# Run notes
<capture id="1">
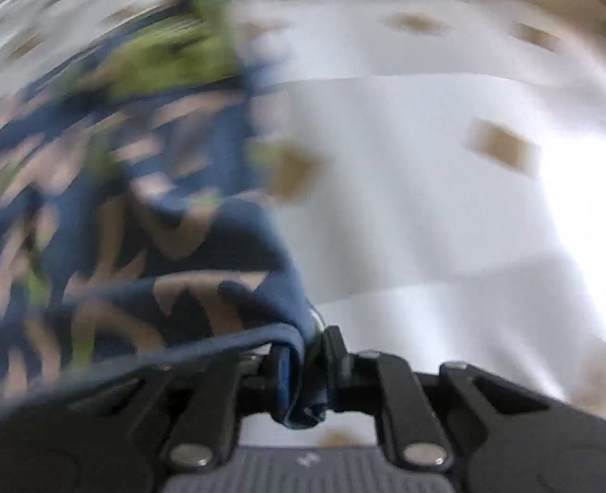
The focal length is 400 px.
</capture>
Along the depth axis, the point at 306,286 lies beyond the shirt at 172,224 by 3.0 cm.
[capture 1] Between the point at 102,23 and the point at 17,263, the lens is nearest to the point at 17,263.
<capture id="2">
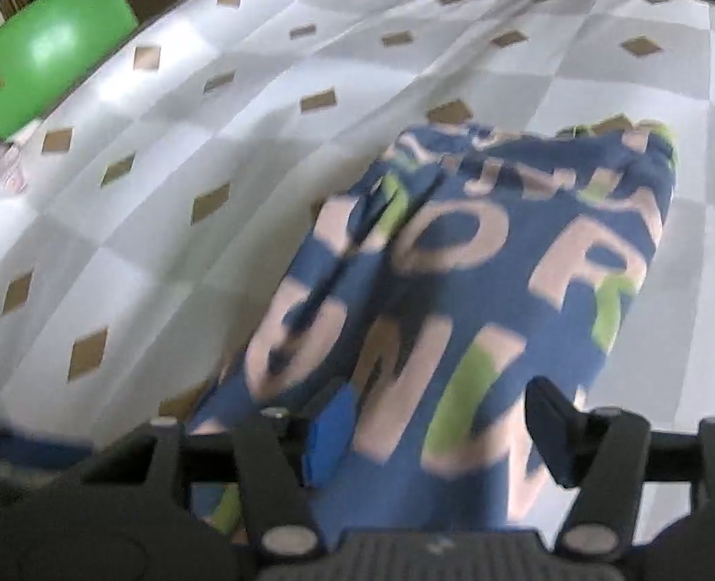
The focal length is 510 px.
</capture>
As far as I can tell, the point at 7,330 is 45.0 cm from the camera.
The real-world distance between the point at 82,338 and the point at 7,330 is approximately 13.3 cm.
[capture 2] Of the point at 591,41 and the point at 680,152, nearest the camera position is the point at 680,152.
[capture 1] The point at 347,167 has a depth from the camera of 26.3 cm.
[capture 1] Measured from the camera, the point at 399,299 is 21.5 cm away.
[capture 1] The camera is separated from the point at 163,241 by 19.3 cm.
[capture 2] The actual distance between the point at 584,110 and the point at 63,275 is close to 54.8 cm.
